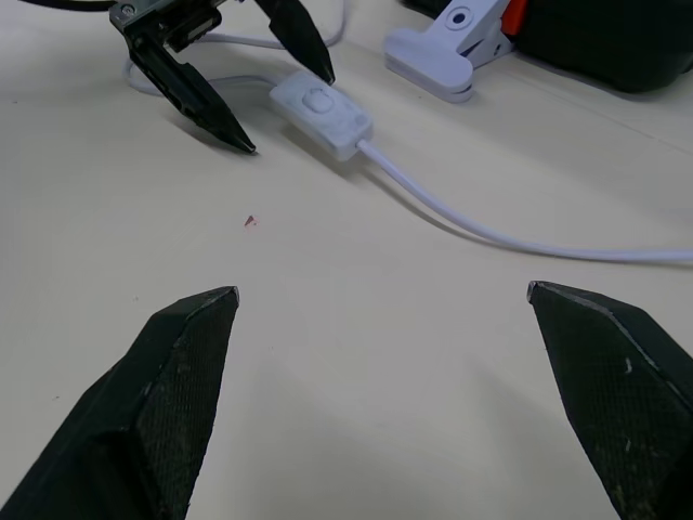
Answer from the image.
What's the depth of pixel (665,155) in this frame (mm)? Somewhere near 260 mm.
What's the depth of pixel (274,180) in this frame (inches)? I'd say 9.2 in.
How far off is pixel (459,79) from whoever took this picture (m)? I'd say 0.278 m.
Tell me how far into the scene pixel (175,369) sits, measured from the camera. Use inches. 2.7 in or so.
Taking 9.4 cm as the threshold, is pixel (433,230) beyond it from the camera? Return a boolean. True
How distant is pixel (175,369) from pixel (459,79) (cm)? Somewhere around 27.1 cm.
